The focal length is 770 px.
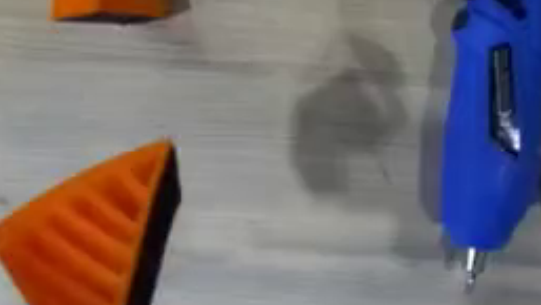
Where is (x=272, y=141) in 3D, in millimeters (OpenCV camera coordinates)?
(2, -5, 395)

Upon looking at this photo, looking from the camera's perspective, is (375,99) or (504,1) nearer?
(504,1)

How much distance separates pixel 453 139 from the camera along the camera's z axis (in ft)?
1.12

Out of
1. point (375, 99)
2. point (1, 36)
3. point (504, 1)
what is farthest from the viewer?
point (1, 36)

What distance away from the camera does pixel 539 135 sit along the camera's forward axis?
33.6 centimetres

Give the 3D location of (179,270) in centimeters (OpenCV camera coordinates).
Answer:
(-4.6, 6.2, 41.4)

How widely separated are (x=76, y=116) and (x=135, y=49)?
4.7cm

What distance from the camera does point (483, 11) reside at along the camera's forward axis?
1.087 ft

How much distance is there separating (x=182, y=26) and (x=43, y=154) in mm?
100

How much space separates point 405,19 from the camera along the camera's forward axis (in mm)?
374

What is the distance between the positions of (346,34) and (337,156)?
6.2 centimetres

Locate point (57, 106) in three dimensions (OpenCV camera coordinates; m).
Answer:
(-0.108, -0.024, 0.411)

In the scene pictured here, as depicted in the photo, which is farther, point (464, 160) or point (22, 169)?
point (22, 169)

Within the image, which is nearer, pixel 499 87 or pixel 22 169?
pixel 499 87

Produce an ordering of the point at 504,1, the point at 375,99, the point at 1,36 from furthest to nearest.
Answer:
the point at 1,36
the point at 375,99
the point at 504,1

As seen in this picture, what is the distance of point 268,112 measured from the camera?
15.47 inches

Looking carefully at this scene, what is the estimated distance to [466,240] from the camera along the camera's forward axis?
350 mm

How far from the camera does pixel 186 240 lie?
0.41 metres

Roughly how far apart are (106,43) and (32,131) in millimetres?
61

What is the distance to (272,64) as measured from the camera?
0.39m

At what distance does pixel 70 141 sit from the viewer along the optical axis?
413mm

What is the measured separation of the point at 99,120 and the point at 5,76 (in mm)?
54

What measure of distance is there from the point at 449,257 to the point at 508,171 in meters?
0.07
